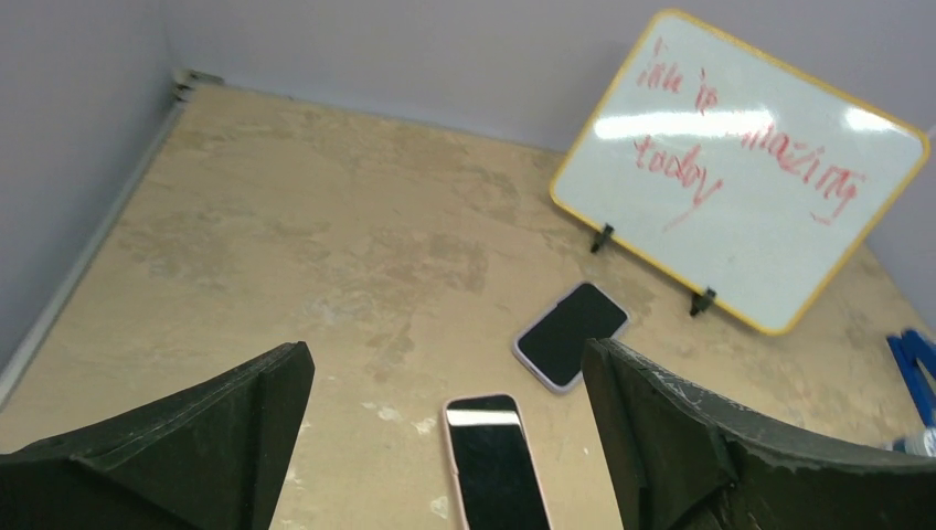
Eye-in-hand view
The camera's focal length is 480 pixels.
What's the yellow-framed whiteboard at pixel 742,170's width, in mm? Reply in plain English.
The true width of the yellow-framed whiteboard at pixel 742,170 is 347mm.
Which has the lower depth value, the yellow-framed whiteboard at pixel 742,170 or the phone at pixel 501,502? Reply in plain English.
Comparing how far the yellow-framed whiteboard at pixel 742,170 and the phone at pixel 501,502 are from the camera, the nearer is the phone.
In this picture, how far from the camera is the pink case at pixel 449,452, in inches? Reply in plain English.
Along the camera's viewing axis, the pink case at pixel 449,452 is 16.3in out.
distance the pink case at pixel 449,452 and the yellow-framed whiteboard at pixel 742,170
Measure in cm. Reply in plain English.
Measured point to point, the pink case at pixel 449,452 and the yellow-framed whiteboard at pixel 742,170 are 47.5cm apart.
